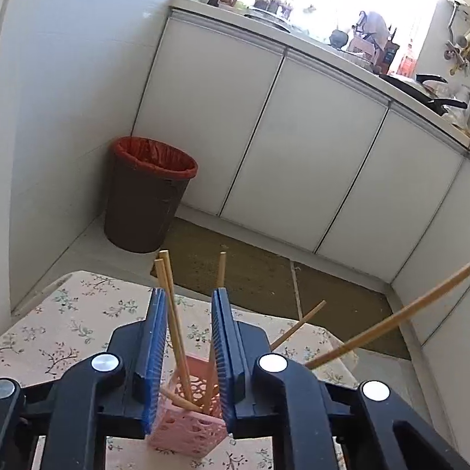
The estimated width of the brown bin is 0.213 m.
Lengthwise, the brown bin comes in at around 0.368 m.
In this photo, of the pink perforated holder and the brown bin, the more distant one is the brown bin.
